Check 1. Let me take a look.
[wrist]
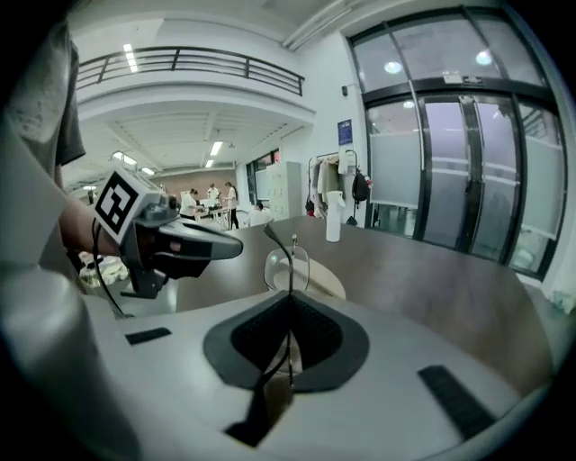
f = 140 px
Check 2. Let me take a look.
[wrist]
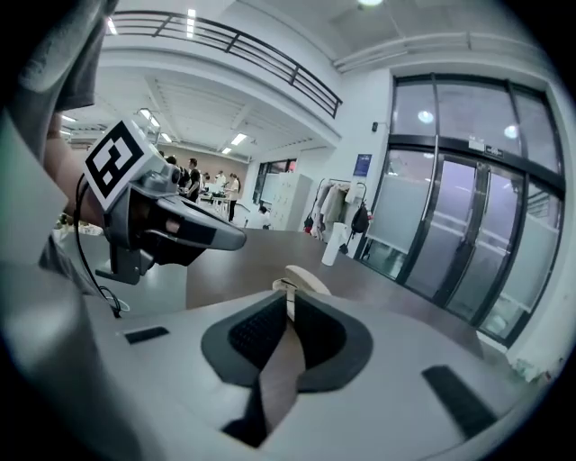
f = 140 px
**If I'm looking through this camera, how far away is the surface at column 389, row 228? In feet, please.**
6.9 ft.

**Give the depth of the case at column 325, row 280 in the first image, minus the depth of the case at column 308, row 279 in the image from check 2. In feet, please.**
-0.3 ft.

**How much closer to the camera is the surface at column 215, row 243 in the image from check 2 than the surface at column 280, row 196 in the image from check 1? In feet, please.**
10.9 ft.

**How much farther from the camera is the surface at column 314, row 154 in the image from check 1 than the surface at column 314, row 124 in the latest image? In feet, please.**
1.7 ft.

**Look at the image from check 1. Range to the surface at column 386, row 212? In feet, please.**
7.1 ft.

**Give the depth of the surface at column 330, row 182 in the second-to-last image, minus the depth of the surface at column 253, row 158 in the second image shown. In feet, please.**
-12.9 ft.

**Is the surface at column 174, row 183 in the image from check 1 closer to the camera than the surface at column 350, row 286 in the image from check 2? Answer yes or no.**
No.

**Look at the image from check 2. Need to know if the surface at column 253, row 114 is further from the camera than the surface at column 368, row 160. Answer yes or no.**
Yes.

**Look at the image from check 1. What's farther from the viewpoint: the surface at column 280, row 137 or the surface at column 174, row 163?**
The surface at column 174, row 163.

